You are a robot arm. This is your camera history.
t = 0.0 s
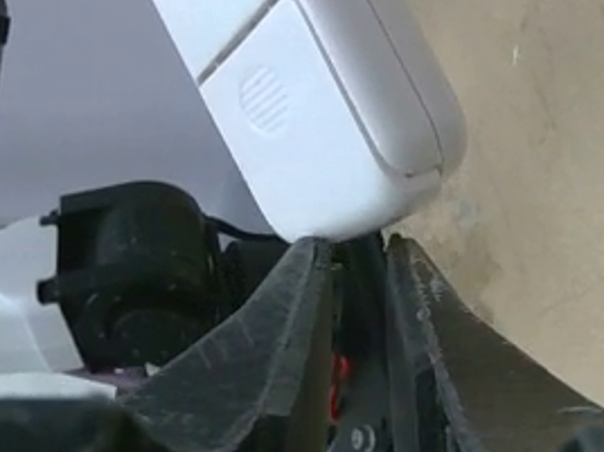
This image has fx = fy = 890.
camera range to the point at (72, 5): 65.4 centimetres.
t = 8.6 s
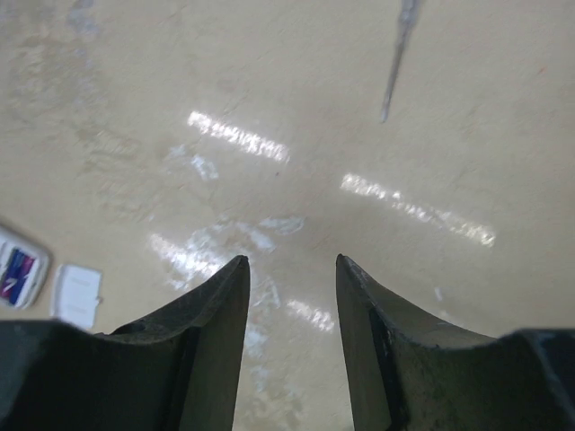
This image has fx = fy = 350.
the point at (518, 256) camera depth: 23.2 centimetres.
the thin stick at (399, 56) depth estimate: 24.1 centimetres.
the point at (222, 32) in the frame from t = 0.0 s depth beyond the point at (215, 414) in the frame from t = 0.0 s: 6.0 centimetres.
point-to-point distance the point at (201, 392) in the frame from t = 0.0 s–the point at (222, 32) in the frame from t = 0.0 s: 7.1 centimetres.
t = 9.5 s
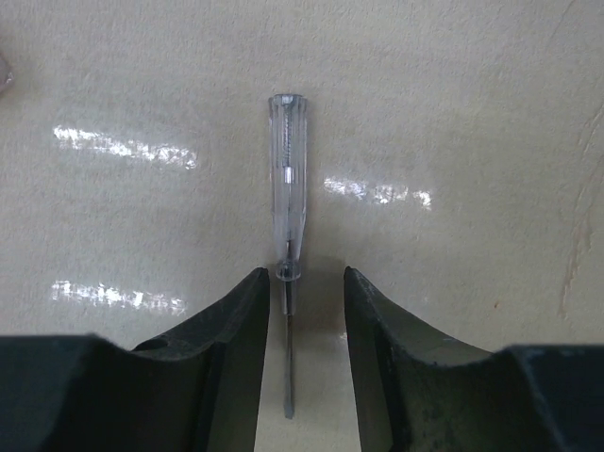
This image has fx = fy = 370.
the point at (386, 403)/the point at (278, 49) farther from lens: The point at (278, 49).
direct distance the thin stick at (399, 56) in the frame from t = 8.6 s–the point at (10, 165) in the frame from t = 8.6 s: 32.6 centimetres.
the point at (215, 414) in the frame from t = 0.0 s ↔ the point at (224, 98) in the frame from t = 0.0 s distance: 8.0 centimetres.
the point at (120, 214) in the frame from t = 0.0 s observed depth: 43.4 centimetres.
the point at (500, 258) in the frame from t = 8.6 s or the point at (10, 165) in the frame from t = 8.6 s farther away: The point at (10, 165) in the frame from t = 8.6 s.
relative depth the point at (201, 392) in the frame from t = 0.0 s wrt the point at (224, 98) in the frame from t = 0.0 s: -6.4 centimetres.
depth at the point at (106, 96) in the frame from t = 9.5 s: 14.1 centimetres.
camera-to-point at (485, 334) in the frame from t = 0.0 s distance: 9.9 centimetres.
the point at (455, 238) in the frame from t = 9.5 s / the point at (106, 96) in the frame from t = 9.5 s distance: 15.1 centimetres.
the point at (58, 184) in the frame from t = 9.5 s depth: 14.5 centimetres.
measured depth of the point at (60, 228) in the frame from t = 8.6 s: 29.1 centimetres.
